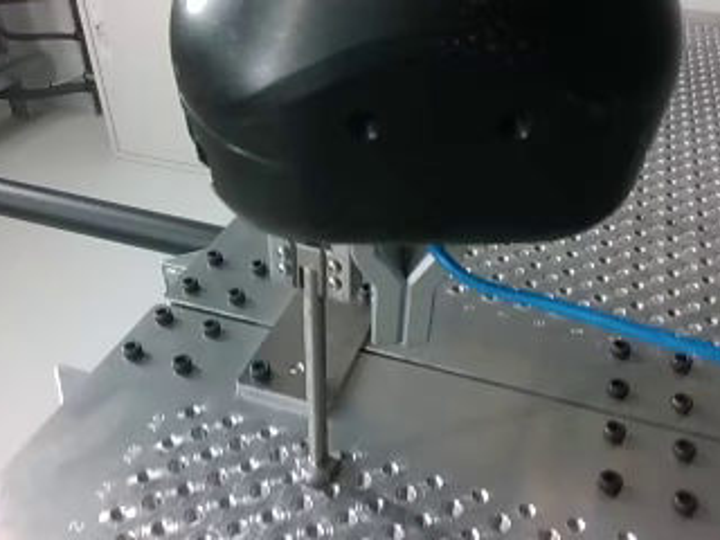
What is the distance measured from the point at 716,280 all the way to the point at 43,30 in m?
2.118

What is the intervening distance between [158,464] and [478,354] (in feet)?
0.556

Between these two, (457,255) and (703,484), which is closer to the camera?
(703,484)

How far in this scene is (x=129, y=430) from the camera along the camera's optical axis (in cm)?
31.8

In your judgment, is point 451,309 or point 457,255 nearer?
point 451,309

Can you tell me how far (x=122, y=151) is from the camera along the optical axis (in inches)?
77.06

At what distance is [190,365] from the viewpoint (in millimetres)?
350

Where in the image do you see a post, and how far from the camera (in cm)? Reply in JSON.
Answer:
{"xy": [316, 372], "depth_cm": 26.3}

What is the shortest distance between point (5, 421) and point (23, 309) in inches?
12.38

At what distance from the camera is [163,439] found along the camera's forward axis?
0.314 m

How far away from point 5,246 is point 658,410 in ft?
5.375

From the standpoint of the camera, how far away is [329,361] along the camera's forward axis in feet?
1.160

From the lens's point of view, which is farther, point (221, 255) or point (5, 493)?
point (221, 255)

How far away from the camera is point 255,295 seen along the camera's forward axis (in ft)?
1.312

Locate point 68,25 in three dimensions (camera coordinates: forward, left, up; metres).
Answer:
(2.005, 0.850, 0.712)

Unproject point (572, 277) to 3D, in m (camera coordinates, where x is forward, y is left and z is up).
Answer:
(0.419, -0.129, -0.005)

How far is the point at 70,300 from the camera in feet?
4.839

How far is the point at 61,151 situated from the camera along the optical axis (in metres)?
1.996
